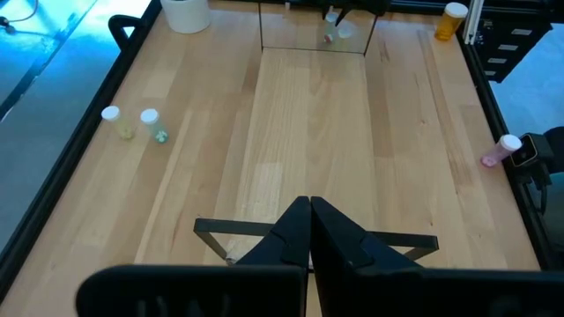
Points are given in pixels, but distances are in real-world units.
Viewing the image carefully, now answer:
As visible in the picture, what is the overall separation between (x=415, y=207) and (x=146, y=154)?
44.3 cm

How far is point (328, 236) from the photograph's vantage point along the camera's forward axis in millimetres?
78

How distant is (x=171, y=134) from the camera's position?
49.8cm

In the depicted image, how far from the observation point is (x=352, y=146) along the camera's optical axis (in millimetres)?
441

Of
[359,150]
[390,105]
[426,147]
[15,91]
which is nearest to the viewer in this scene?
[359,150]

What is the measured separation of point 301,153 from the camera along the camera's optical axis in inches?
17.02

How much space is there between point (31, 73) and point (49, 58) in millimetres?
133

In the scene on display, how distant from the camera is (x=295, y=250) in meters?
0.065

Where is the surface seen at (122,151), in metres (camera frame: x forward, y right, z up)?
(0.477, -0.273, 0.016)

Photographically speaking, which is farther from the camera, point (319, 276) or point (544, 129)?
point (544, 129)

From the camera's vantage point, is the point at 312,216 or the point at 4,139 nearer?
the point at 312,216

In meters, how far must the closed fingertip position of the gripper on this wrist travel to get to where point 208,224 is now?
0.140

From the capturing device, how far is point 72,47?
168.3cm

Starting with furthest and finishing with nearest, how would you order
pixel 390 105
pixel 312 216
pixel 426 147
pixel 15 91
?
pixel 15 91 → pixel 390 105 → pixel 426 147 → pixel 312 216

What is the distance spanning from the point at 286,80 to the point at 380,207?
0.880 ft

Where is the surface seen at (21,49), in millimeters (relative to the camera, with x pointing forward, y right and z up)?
(1691, -1572, 670)

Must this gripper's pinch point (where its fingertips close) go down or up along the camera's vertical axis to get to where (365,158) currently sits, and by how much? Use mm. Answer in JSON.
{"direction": "up", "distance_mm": 25}

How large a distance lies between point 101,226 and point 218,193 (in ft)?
0.563

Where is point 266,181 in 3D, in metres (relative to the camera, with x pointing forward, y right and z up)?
(0.407, -0.025, -0.029)

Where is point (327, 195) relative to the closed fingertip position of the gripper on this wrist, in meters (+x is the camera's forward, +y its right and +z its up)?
(0.288, 0.050, -0.029)

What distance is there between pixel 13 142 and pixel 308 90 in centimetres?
159.2

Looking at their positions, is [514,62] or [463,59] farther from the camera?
[514,62]

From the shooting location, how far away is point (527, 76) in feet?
5.965

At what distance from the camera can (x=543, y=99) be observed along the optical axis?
171.3cm

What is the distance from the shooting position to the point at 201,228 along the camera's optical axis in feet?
0.737

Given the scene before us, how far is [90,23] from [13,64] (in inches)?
18.94

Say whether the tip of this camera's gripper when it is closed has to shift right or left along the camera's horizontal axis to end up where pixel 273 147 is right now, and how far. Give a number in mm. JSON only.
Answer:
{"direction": "left", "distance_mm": 27}
